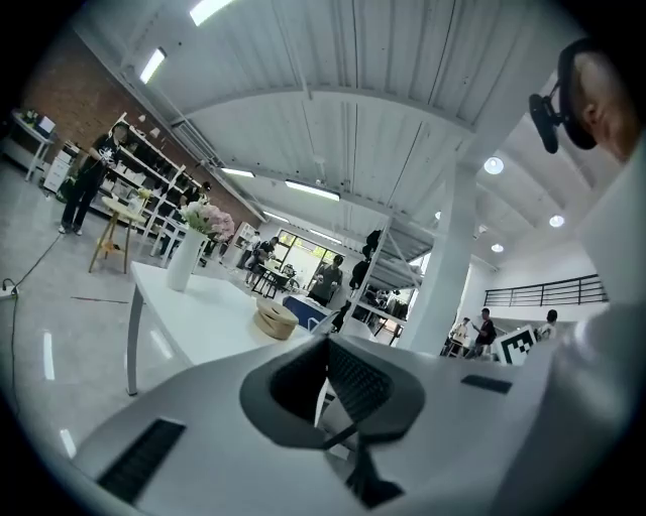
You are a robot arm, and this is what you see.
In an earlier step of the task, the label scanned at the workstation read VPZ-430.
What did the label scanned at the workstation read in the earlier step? The label scanned at the workstation read VPZ-430.
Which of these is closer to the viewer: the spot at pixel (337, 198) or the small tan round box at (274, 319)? The small tan round box at (274, 319).
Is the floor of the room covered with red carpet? No, the floor is a smooth grey surface.
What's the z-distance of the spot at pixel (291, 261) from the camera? 461 centimetres.
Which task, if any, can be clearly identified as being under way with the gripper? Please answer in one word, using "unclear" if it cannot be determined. Unclear
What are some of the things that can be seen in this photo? The view includes a white table, a white vase of pink flowers, a tan round object, a wooden stool, shelves, ceiling lights and several people.
